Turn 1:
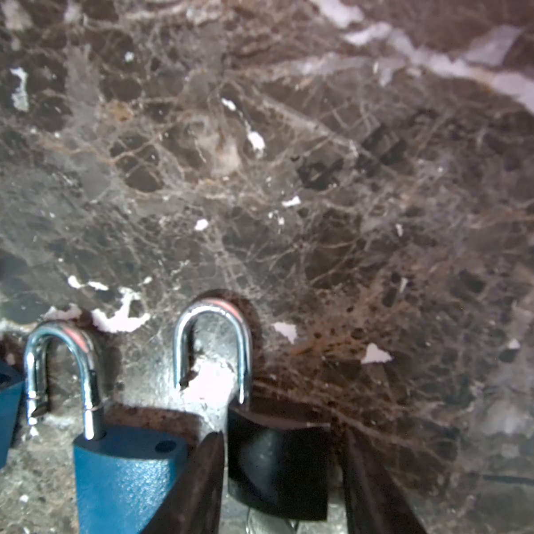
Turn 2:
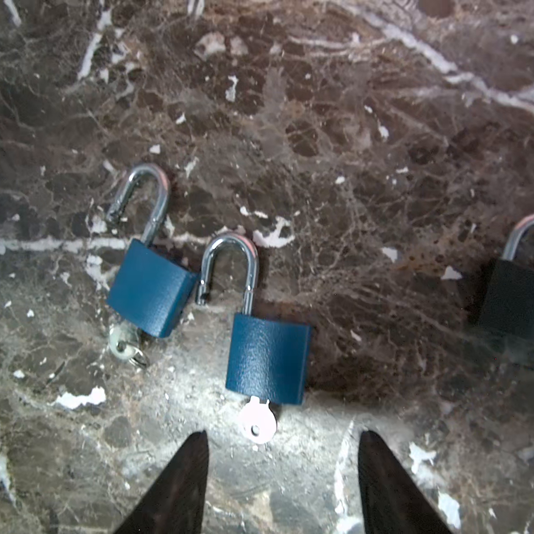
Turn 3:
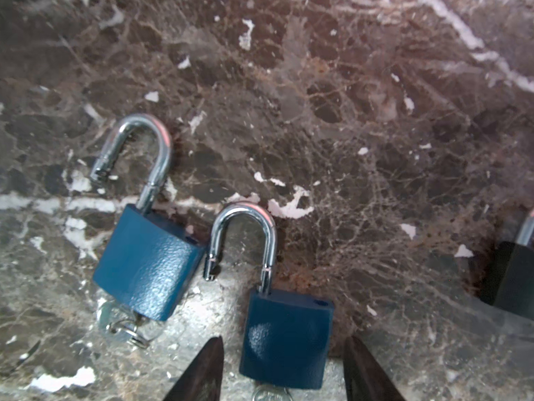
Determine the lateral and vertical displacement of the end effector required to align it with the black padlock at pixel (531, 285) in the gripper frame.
10.9 centimetres right, 1.7 centimetres up
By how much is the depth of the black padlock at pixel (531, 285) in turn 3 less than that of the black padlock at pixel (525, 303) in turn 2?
2.3 centimetres
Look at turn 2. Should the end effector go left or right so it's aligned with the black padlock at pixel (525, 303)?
right
